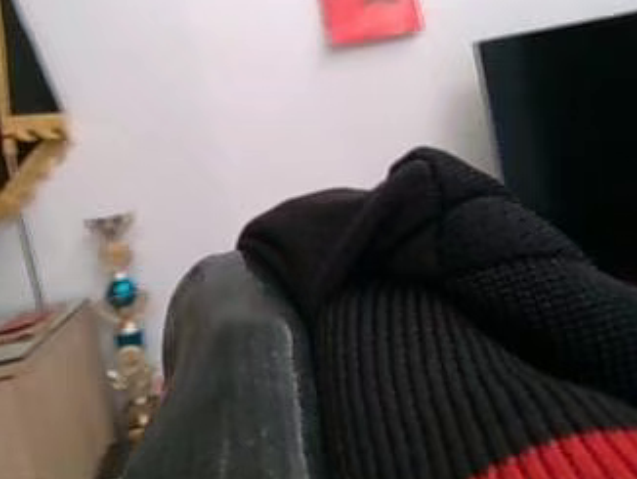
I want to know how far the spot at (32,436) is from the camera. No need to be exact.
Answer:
approx. 101 centimeters
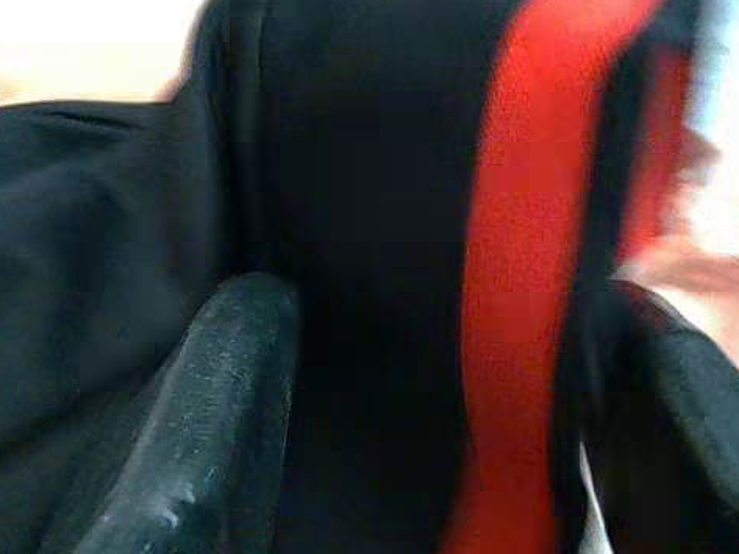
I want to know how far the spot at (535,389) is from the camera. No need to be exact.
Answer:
approx. 8 centimeters
